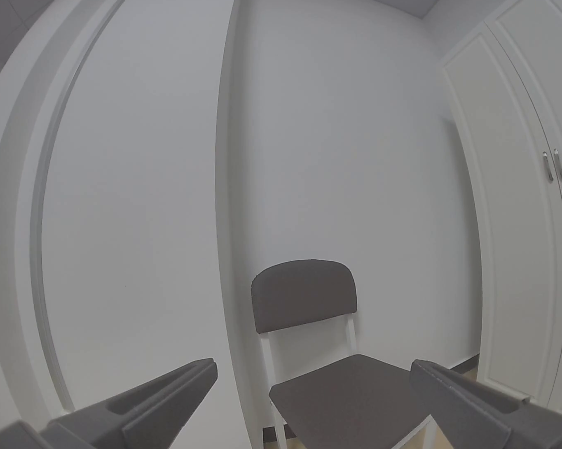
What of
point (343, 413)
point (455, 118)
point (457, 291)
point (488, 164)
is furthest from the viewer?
point (457, 291)

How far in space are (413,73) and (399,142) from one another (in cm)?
65.1

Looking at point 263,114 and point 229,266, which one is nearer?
point 229,266

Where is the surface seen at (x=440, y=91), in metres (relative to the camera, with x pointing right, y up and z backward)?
(1.036, 0.967, -1.112)

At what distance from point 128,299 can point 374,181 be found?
1009 mm

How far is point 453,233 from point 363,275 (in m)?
0.615

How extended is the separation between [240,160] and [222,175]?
0.672 feet

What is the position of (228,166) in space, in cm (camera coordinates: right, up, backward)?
(-21.0, 23.2, -85.5)

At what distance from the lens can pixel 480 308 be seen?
2.885 ft

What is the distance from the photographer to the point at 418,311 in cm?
83.4

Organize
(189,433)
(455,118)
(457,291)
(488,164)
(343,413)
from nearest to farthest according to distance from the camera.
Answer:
(343,413) < (189,433) < (488,164) < (455,118) < (457,291)

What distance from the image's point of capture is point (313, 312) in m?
0.636

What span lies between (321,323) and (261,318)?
0.330 m

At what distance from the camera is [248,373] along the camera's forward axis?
70.3 centimetres

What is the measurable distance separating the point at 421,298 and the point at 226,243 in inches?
35.89

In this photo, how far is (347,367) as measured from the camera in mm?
565

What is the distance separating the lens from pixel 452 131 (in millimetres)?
1058

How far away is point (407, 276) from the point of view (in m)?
0.858

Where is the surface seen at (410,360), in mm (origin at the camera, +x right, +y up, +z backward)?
(623, -655, -783)

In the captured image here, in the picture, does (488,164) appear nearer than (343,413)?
No

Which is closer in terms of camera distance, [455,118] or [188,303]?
[188,303]

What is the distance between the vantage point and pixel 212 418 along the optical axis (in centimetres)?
43.1

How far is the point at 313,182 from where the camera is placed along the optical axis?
88.2 centimetres
